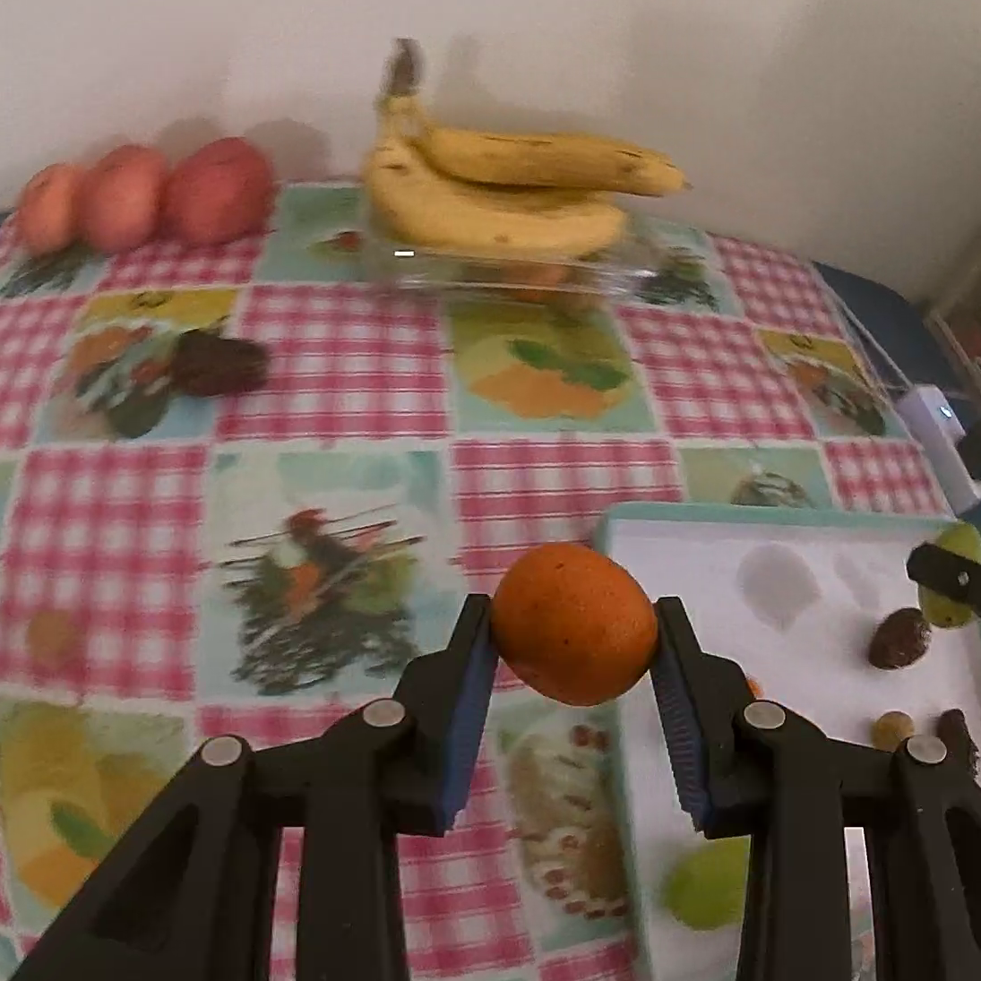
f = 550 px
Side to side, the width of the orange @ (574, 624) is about 3 centimeters.
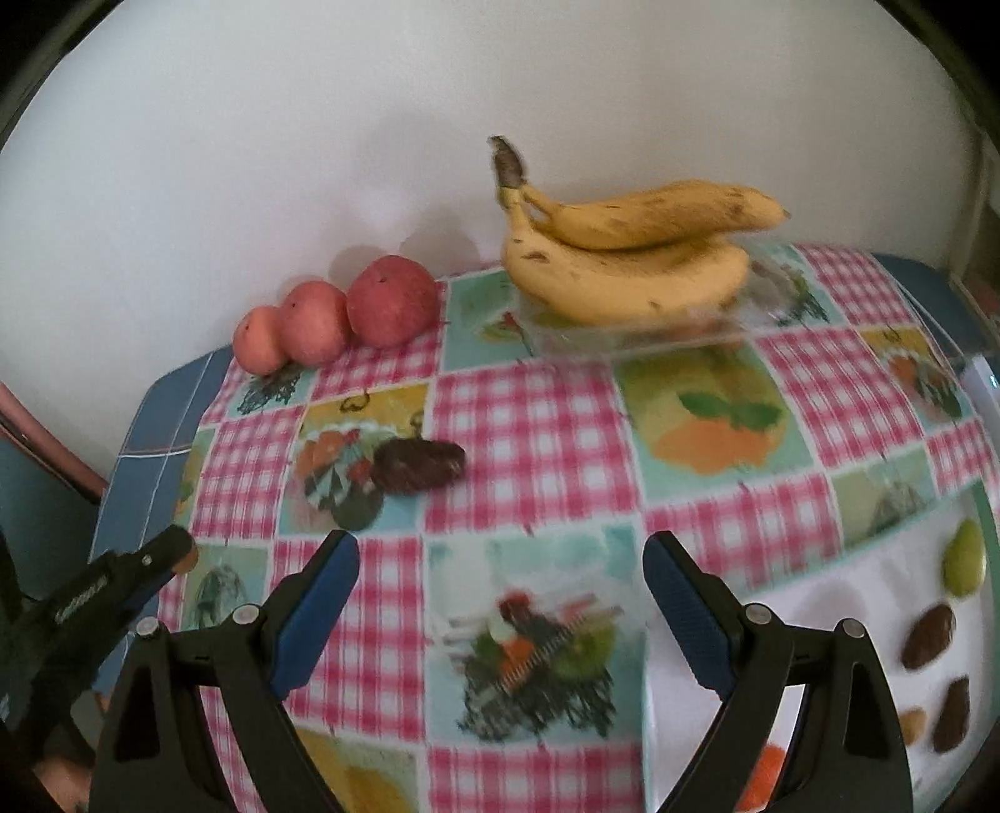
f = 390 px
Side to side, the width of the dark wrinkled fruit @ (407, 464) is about 3 centimeters.
